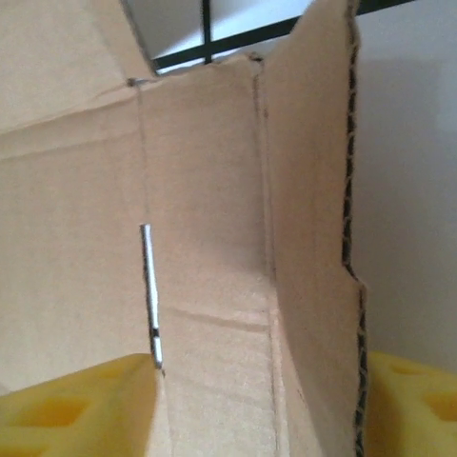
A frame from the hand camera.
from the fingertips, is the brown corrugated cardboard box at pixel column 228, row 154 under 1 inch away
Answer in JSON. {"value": false}
